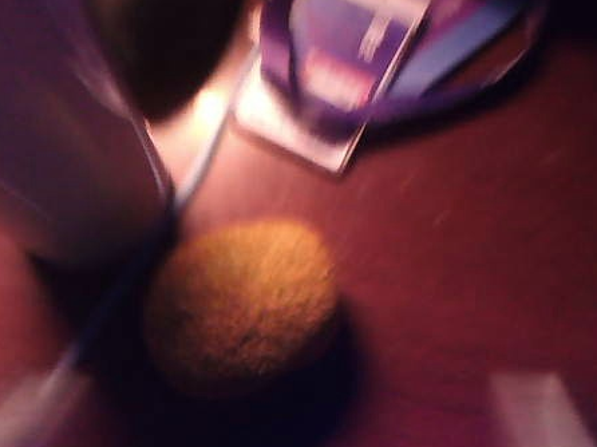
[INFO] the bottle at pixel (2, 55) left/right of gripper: Left
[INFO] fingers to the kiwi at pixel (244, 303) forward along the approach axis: 8.7 centimetres
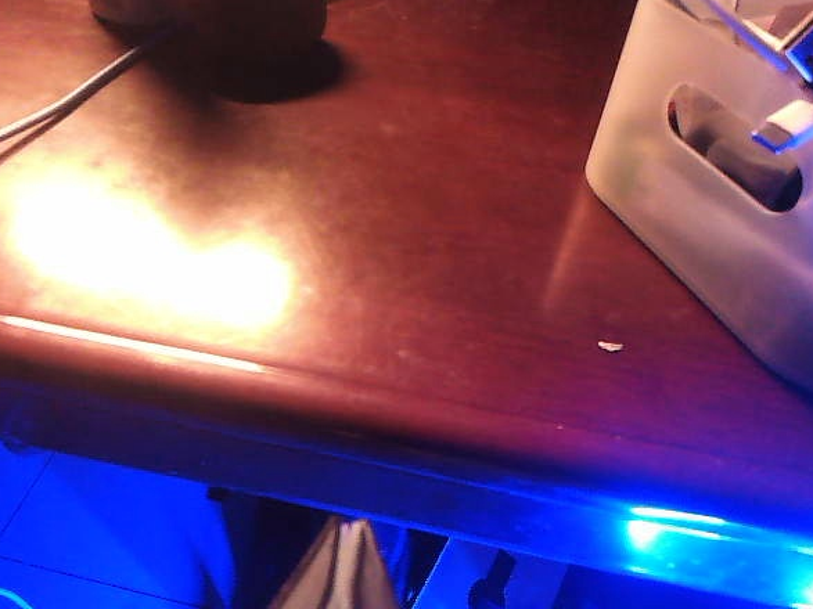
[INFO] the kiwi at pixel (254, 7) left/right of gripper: Left
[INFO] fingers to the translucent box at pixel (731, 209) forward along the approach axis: 12.8 centimetres
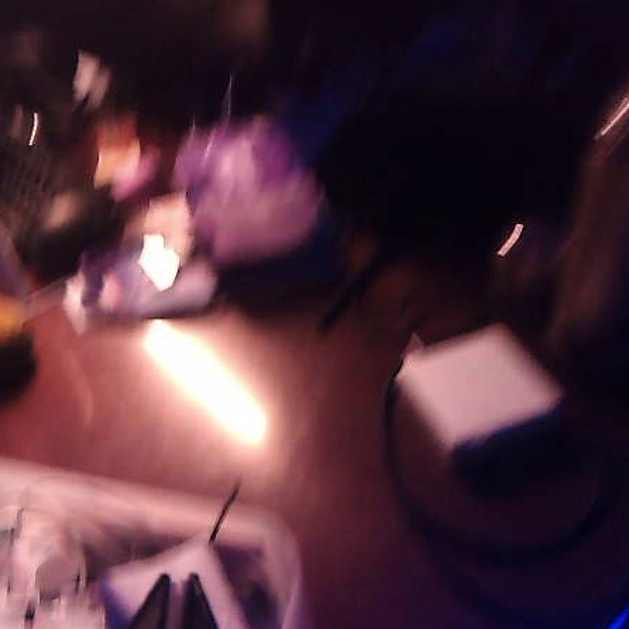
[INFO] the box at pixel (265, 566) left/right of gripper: Right
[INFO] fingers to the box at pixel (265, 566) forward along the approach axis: 15.9 centimetres
